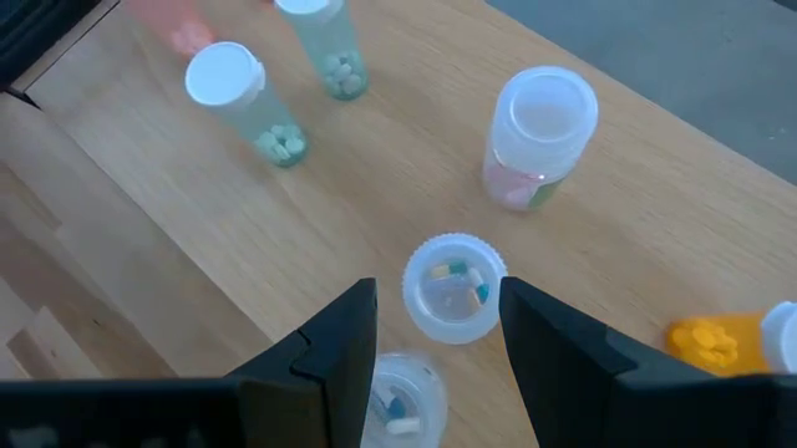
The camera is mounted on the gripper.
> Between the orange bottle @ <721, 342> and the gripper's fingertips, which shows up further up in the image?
the gripper's fingertips
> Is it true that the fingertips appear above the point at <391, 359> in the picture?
yes
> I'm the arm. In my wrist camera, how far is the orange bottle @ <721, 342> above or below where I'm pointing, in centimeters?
down: 3.7 cm
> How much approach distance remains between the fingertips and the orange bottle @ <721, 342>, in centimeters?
around 2.7 cm
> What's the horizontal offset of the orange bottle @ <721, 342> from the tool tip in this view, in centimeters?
right: 10.5 cm
